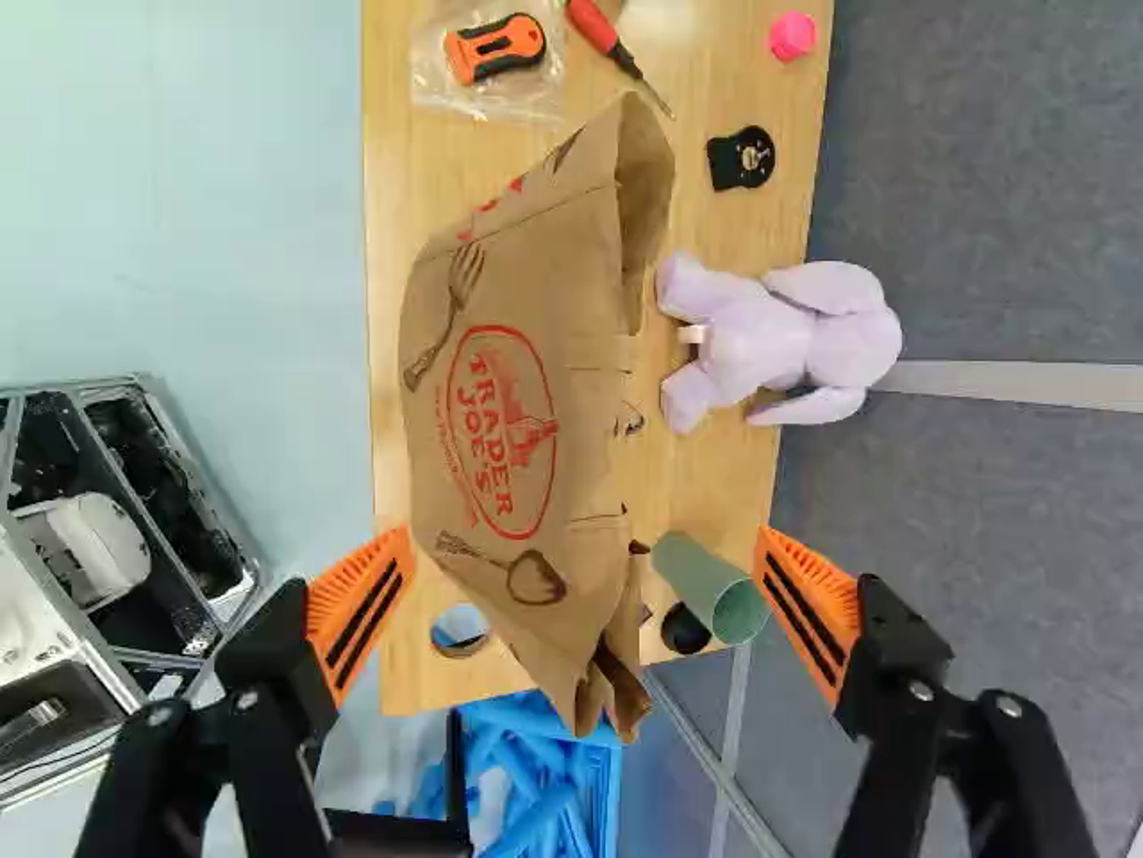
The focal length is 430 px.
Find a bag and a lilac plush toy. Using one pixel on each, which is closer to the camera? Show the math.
Bag: at (509, 431), depth: about 35.8 cm
Lilac plush toy: at (788, 340), depth: about 52.5 cm
Depths: 35.8 < 52.5
Closer to the camera: bag
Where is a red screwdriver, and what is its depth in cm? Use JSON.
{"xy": [602, 31], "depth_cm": 47.0}
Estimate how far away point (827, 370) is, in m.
0.529
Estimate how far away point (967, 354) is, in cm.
48.7
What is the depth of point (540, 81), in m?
0.477
